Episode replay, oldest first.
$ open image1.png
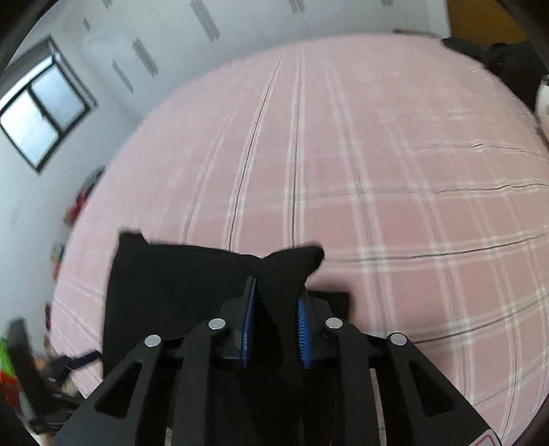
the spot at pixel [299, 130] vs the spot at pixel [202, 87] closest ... The spot at pixel [299, 130]
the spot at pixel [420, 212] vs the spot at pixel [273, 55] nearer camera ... The spot at pixel [420, 212]
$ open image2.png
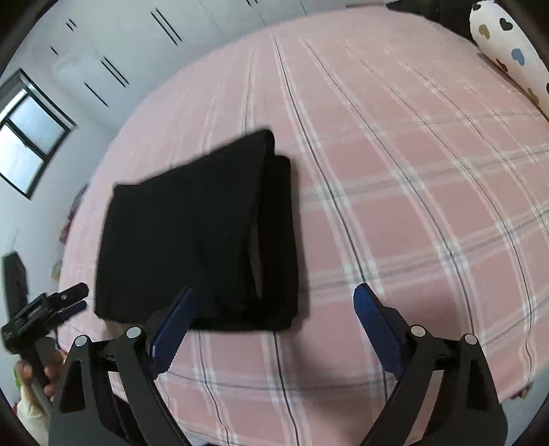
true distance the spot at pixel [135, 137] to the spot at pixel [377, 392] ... 97 cm
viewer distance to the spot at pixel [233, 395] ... 16 cm
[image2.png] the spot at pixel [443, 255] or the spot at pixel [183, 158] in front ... The spot at pixel [443, 255]
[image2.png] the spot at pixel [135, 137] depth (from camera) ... 65 cm
